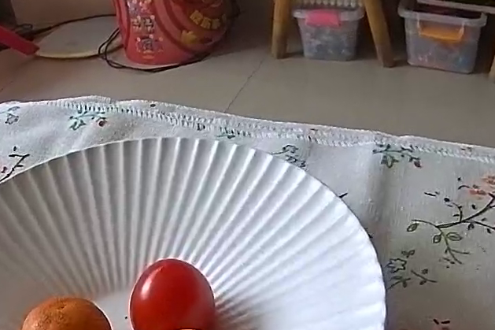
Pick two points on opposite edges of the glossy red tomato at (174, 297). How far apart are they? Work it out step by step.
Actual size ≈ 3.2 cm
Edge pixels: (129, 306), (211, 291)
Size in pixels = √((211 − 129)² + (306 − 291)²) = 83 px
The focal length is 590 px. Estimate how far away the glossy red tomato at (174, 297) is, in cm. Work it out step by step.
Depth = focal length × actual size ÷ size in pixels = 590 × 3.2 ÷ 83 = 22.7 cm
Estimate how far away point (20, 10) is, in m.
1.561
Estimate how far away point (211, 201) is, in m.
0.270
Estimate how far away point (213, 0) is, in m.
1.148
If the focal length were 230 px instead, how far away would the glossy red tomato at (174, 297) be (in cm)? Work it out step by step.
Depth = focal length × actual size ÷ size in pixels = 230 × 3.2 ÷ 83 = 8.9 cm
